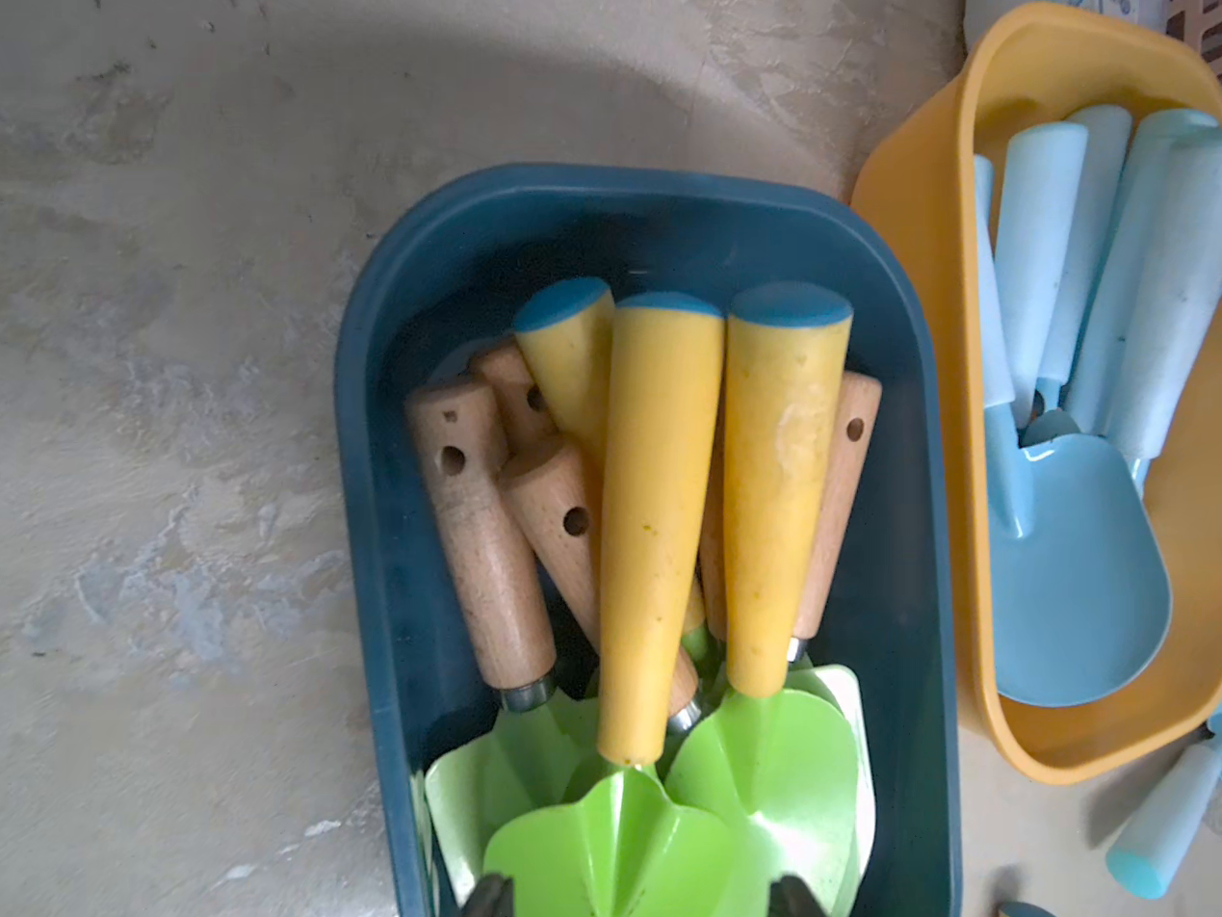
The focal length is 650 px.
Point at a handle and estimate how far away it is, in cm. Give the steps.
Position in the image: (456, 431)
Opposite edges: (446, 385), (518, 690)
Size in pixels = sqrt((518 - 446)^2 + (690 - 385)^2) = 313 px
Physical size ≈ 8.3 cm
Depth = focal length * physical size / size in pixels = 650 * 8.3 / 313 = 17.2 cm
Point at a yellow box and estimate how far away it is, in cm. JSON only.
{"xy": [1053, 62], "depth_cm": 21.7}
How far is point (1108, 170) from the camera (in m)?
0.241
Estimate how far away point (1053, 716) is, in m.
0.260
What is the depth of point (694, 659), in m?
0.190
